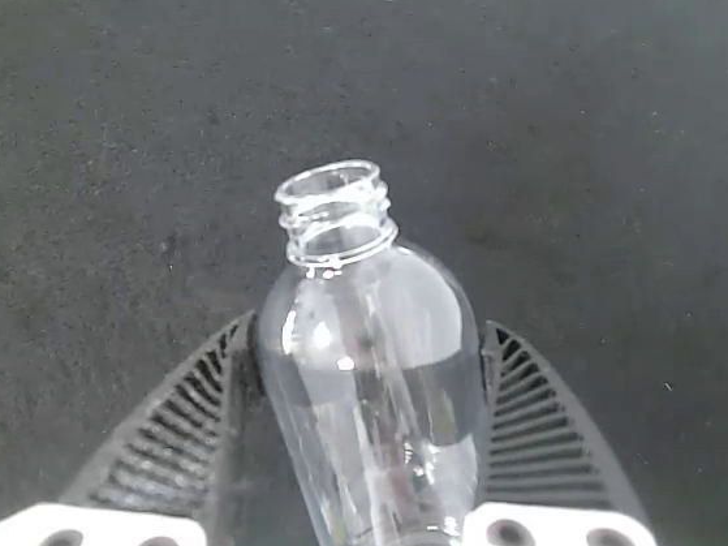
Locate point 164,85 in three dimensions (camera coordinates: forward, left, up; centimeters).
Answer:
(31.8, 10.9, 10.2)

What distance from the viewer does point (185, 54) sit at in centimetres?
32.3

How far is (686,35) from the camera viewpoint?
0.30m

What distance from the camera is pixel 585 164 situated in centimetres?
28.6

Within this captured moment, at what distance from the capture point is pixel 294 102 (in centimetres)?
30.9

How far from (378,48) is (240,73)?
0.248ft

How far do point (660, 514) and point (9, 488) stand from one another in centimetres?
27.7

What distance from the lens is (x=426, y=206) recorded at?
0.938 feet

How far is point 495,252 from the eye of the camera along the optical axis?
27.7 centimetres

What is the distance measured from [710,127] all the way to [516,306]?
13.1 cm

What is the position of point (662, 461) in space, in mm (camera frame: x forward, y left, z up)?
(248, -123, -78)

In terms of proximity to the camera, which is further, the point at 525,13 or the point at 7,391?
the point at 525,13

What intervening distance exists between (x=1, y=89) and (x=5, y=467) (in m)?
0.20

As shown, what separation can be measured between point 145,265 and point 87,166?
6.7 centimetres

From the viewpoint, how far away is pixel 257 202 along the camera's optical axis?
0.962 ft

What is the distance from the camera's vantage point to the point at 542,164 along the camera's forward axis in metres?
0.29

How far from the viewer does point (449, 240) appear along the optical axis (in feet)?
0.92

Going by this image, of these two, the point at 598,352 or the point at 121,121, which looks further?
the point at 121,121

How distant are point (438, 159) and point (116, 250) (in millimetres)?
166

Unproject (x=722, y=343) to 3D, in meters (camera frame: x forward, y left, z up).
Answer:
(0.260, -0.155, -0.030)
